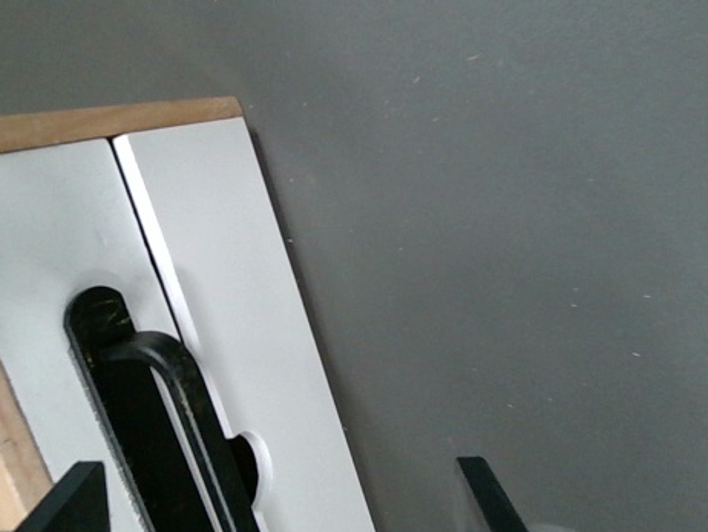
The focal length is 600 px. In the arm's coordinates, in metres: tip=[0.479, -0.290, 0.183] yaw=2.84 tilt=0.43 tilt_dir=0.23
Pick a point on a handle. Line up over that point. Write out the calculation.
Handle: at (170, 468)
Where the gripper would land: (428, 287)
Gap right in the image ~ -0.066 m
Gap up in the image ~ -0.031 m
Image right, in the arm's axes = (cos(yaw), sin(yaw)) = (cos(2.84), sin(2.84)) = (-0.955, 0.297)
Image up, in the arm's axes = (-sin(yaw), cos(yaw)) = (-0.297, -0.955)
Move = gap right * image right + gap up * image up = -0.066 * (-0.955, 0.297) + (-0.031) * (-0.297, -0.955) = (0.072, 0.010) m
Target = tip + move = (0.479, -0.290) + (0.072, 0.010) = (0.551, -0.280) m
Length of the move = sqrt(0.072**2 + 0.010**2) = 0.073 m
Already lined up (within 0.02 m)? 0.073 >= 0.02, so no
